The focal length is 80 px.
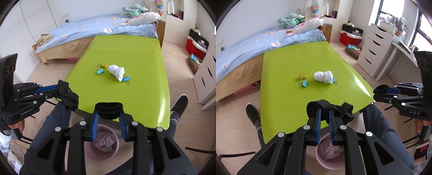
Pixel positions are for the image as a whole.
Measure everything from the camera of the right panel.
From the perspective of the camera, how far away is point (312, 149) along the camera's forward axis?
46.9cm

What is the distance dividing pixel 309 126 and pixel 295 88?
0.769 ft

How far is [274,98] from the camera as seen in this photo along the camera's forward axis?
0.252 metres

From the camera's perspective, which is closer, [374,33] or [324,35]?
[324,35]

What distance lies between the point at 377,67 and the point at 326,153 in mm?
1077

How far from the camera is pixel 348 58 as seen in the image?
124.5 cm

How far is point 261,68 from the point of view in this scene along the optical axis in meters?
0.524

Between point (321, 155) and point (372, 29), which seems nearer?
point (321, 155)

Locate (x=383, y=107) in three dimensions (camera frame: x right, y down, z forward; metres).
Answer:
(0.662, 0.179, 0.756)

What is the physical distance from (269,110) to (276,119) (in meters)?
0.044

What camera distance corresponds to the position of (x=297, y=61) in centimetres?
39.5

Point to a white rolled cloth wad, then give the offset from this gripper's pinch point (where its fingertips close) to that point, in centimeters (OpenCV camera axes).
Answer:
(324,77), offset (-0.3, -8.6, 16.8)

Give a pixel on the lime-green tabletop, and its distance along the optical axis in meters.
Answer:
(291, 64), 0.372 meters

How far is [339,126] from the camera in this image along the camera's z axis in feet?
0.258

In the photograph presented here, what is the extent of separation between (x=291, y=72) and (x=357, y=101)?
0.993ft

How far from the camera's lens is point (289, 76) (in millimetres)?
322

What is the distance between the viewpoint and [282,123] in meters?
0.209

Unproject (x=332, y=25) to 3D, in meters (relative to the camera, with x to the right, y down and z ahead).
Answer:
(0.058, -0.532, 0.521)

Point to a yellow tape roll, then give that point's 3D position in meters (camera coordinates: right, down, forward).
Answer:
[302, 76], at (-0.087, -0.056, 0.311)

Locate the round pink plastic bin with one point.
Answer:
(330, 155)

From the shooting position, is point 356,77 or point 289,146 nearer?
point 289,146
